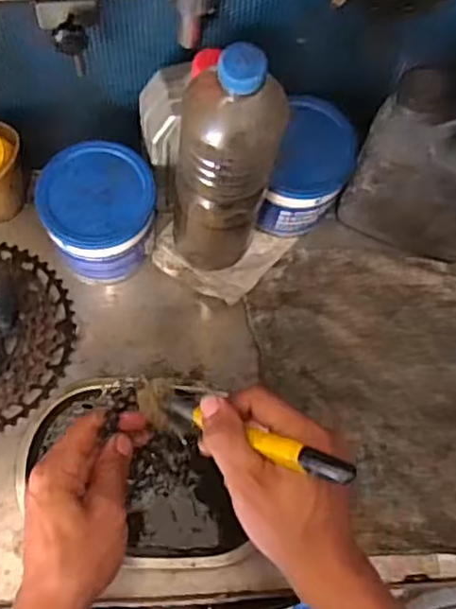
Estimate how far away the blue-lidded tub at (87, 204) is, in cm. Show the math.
Edge pixels: (95, 141), (95, 283)
Real span ≈ 13.3 cm
Span in the image = 283 − 141 = 142 px
Focal length ≈ 670 px
Depth = focal length × real span / span in the image = 670 × 13.3 / 142 = 62.8 cm
